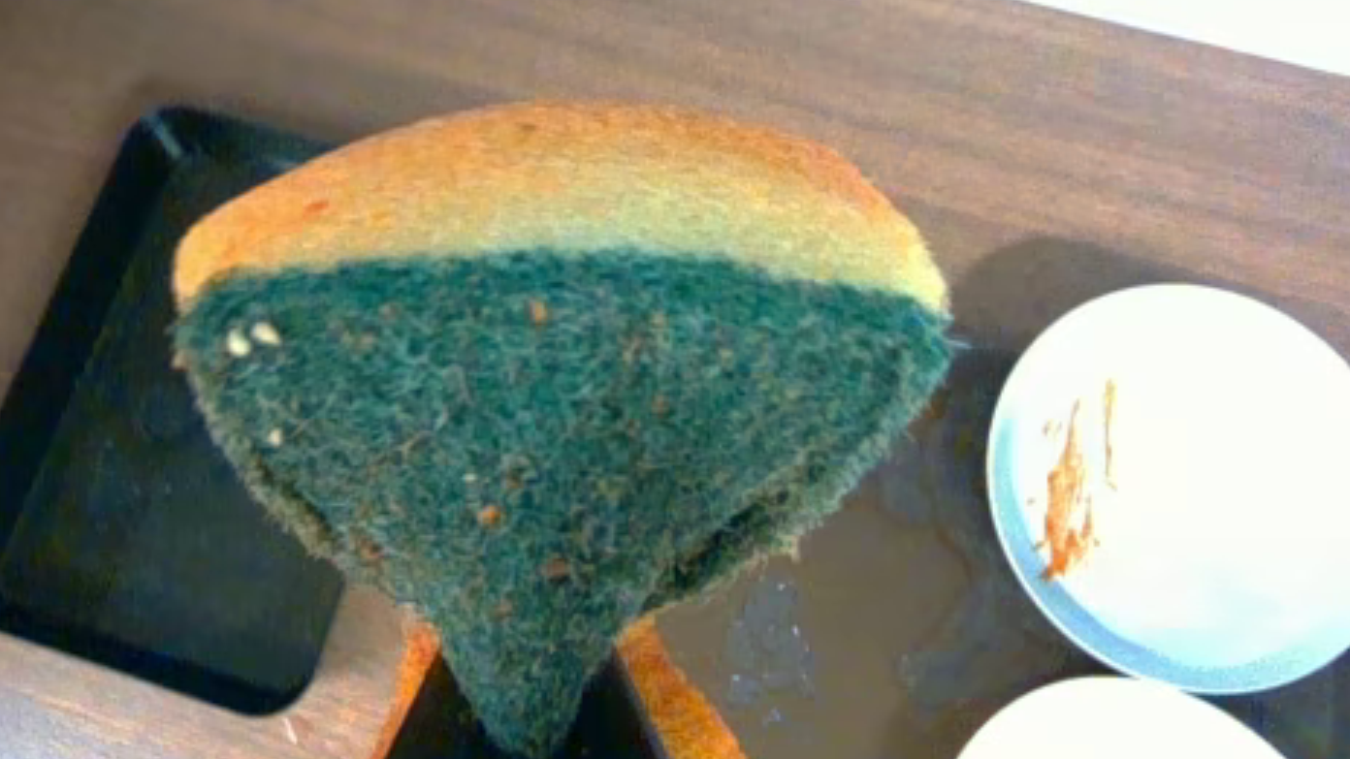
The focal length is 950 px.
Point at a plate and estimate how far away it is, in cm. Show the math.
Location: (1197, 487)
Opposite edges: (1197, 286), (1197, 690)
Apparent size = 690 - 286 = 404 px
Physical size ≈ 18.8 cm
Distance = focal length × physical size / apparent size = 950 × 18.8 / 404 = 44.2 cm
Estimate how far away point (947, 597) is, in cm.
45.0
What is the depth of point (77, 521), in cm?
46.5
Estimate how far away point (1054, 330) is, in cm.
44.4
